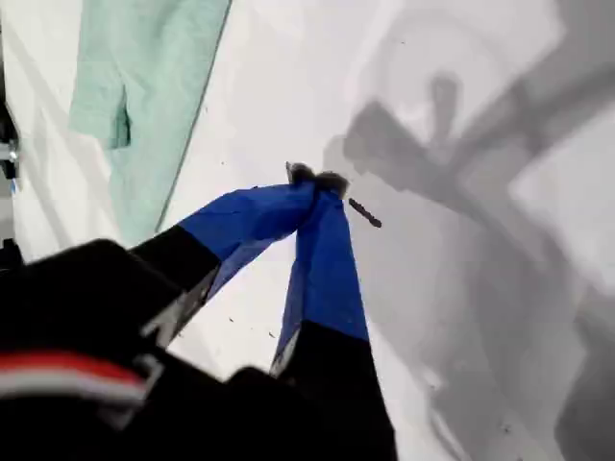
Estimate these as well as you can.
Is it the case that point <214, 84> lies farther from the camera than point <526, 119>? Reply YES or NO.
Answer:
YES
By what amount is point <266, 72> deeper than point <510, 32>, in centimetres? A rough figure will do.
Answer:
around 7 centimeters
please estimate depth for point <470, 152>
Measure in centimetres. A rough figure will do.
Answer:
around 14 centimeters
